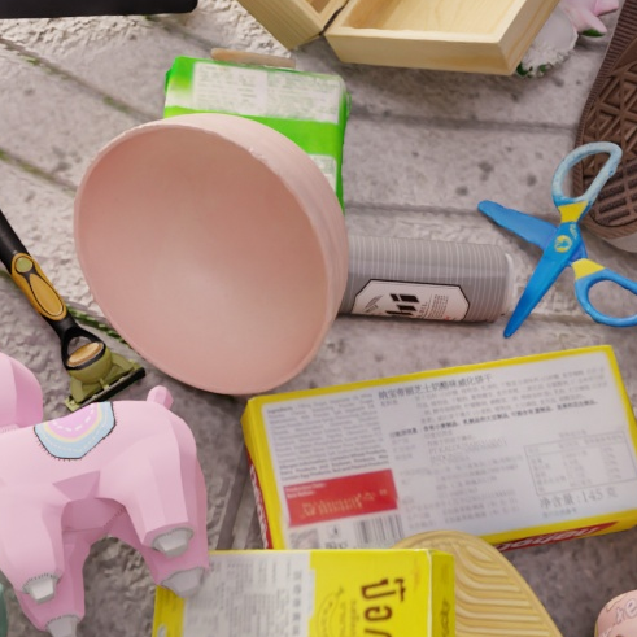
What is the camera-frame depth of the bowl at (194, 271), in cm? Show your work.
Edges: (213, 114), (215, 394)
True size parallel to the image plane ≈ 14.5 cm
Size in pixels = √((215 - 213)² + (394 - 114)²) = 280 px
Focal length ≈ 1190 px
Distance = focal length · true size / size in pixels = 1190 · 14.5 / 280 = 61.6 cm
